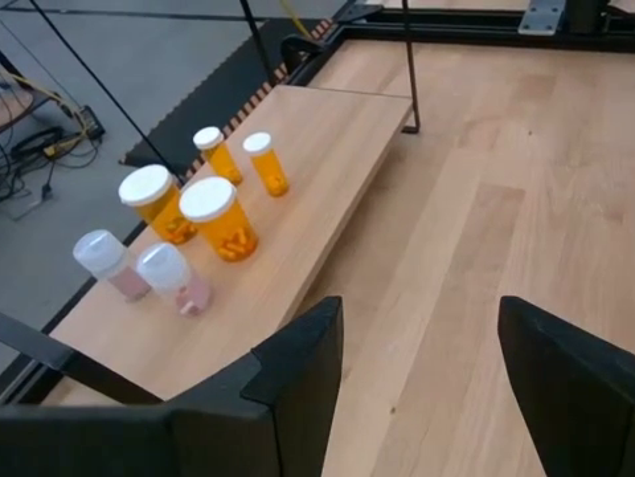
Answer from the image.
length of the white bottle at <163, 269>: 6.6 centimetres
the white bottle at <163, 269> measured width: 3.0 centimetres
